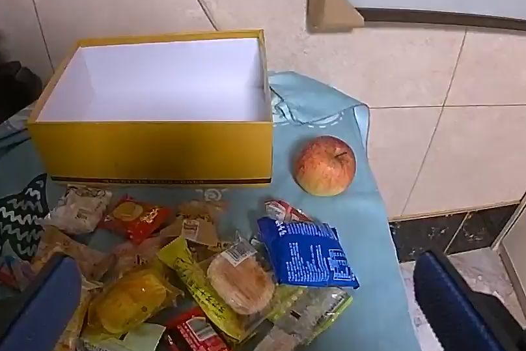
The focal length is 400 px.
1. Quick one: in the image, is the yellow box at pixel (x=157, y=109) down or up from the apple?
up
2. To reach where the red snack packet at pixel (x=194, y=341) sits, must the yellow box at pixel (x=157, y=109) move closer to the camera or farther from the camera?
closer
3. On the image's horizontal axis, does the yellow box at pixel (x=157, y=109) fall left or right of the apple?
left
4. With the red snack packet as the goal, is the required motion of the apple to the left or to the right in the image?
left
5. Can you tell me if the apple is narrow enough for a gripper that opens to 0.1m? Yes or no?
yes
